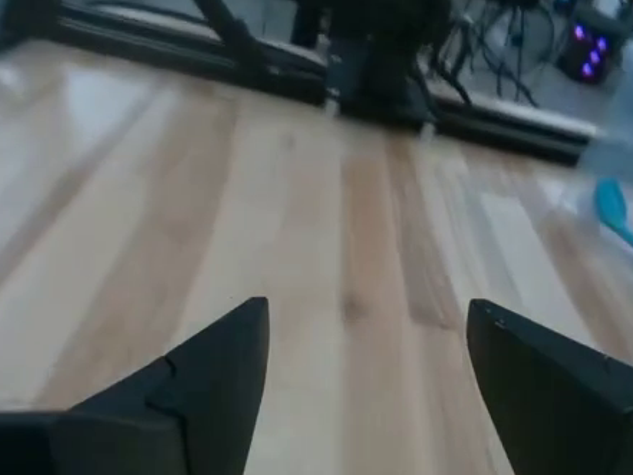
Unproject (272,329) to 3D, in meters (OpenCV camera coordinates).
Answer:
(-0.025, 0.053, 0.268)

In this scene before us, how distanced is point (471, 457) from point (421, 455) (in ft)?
0.093

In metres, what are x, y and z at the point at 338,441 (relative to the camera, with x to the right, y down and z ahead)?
(0.011, 0.099, 0.226)

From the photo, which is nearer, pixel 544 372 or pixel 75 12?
pixel 544 372

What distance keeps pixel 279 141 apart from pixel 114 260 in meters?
0.212

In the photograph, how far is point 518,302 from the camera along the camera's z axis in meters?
0.343

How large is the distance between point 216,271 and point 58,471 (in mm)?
256

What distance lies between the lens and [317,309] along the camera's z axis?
29.0 centimetres

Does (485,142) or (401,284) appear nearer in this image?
(401,284)

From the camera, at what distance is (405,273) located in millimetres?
338

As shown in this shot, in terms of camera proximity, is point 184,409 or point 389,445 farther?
point 389,445

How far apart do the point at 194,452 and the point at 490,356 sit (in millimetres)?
60

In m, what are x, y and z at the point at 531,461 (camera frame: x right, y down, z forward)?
(0.037, 0.039, 0.079)

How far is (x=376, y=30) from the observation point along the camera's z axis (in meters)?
0.486

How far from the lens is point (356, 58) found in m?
0.503

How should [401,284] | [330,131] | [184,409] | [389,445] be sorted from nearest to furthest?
[184,409] → [389,445] → [401,284] → [330,131]

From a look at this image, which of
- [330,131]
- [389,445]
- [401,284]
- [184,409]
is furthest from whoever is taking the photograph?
[330,131]

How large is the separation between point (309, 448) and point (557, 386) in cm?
17.3

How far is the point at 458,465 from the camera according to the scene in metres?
0.233

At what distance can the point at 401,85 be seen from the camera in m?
0.514

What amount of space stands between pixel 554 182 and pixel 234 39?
1.282 feet

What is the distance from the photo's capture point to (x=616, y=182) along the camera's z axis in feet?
1.369

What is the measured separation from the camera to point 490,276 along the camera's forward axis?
0.359 m
